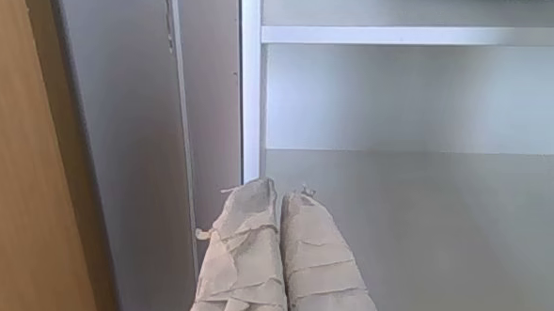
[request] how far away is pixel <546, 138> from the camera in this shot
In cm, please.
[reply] About 118.0 cm.
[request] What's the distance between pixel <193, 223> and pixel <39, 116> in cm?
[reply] I get 18.3 cm.
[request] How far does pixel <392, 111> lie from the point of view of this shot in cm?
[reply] I'd estimate 114.3 cm.
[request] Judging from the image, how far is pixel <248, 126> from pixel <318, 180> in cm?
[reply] It's about 64.1 cm.
